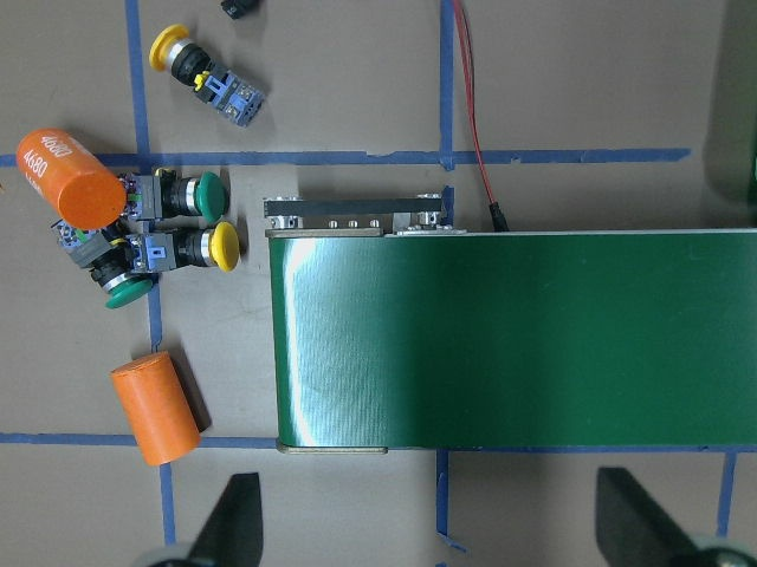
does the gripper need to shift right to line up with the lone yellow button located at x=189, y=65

no

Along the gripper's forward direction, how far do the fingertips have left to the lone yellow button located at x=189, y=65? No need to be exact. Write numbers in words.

twenty-six centimetres

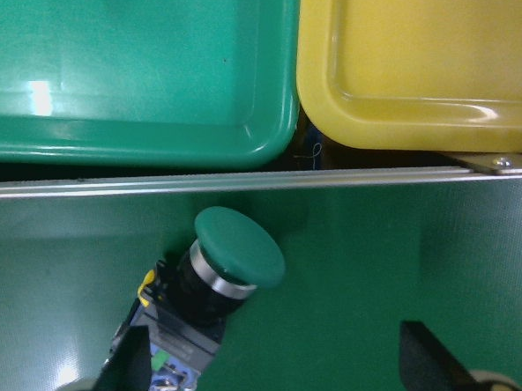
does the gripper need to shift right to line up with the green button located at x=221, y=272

no

